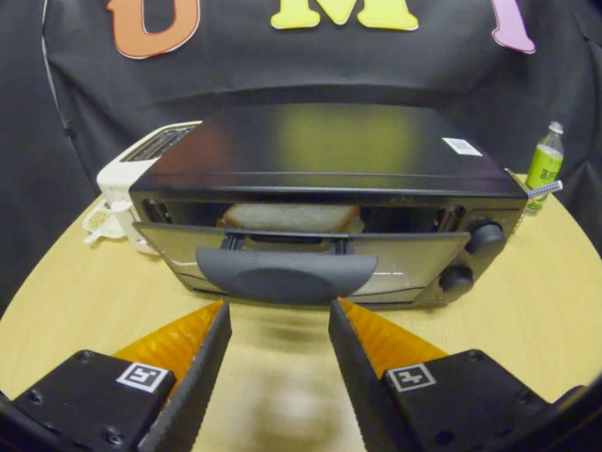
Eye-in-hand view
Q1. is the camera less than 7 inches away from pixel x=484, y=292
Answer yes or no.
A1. No

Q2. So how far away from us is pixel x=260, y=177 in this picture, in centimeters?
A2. Roughly 18.5 centimeters.

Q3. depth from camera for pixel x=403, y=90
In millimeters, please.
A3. I'd estimate 517 millimeters.

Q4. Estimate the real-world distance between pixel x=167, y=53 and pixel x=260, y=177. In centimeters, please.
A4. Somewhere around 61.9 centimeters.

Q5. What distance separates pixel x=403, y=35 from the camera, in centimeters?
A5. Roughly 42.5 centimeters.

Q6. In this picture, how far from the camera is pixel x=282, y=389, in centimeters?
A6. That's 22.6 centimeters.

